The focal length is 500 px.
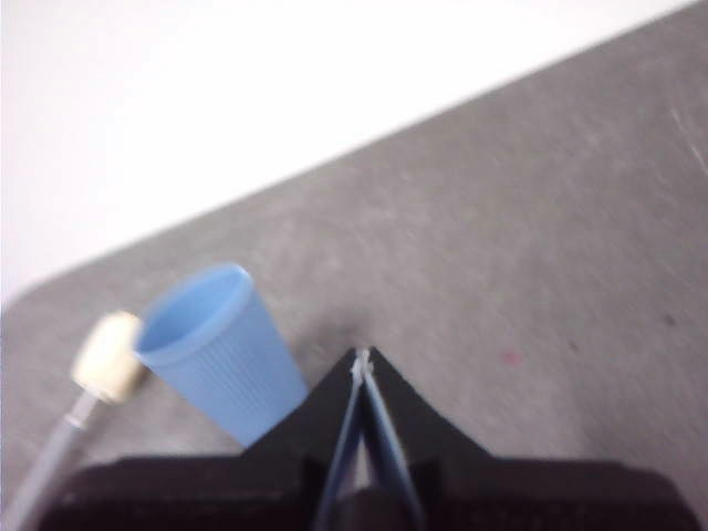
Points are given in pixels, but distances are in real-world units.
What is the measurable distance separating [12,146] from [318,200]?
54.9 centimetres

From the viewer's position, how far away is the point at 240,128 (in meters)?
0.78

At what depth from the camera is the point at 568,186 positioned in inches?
16.81

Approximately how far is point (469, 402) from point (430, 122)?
0.52m

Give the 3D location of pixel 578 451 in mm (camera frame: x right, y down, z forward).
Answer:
(103, 90, 241)

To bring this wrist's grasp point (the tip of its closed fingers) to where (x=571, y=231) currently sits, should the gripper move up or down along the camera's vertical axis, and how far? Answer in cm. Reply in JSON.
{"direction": "up", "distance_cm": 5.0}

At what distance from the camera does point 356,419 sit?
0.11 meters

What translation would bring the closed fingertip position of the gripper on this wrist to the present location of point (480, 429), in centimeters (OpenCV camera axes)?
(6.5, 6.5, 14.1)

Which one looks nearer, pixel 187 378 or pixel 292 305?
pixel 187 378

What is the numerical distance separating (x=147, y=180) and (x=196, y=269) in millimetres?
264

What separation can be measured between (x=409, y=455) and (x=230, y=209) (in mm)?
787

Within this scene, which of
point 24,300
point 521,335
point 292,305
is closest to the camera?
point 521,335

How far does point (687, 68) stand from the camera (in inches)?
19.87

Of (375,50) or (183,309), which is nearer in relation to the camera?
(183,309)

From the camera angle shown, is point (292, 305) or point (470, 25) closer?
point (292, 305)

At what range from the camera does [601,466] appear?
0.06m

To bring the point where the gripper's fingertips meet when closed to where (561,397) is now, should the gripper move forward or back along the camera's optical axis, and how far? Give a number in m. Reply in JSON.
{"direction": "forward", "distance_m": 0.134}

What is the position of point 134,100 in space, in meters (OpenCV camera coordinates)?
(-0.347, -0.249, 0.763)

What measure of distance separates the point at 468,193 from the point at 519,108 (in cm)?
18.7

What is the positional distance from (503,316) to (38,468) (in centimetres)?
40.2

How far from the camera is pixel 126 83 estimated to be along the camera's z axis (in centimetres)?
74.9

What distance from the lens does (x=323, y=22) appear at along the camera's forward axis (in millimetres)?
680

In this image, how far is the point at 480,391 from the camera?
0.30 metres

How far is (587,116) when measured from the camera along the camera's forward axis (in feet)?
1.69

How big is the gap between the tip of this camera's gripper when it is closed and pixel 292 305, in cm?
34.9

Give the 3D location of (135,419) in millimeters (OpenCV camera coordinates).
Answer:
(-199, 137, 440)

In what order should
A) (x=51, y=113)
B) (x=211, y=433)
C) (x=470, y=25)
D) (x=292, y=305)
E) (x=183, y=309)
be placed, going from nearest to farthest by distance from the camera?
1. (x=183, y=309)
2. (x=211, y=433)
3. (x=292, y=305)
4. (x=470, y=25)
5. (x=51, y=113)
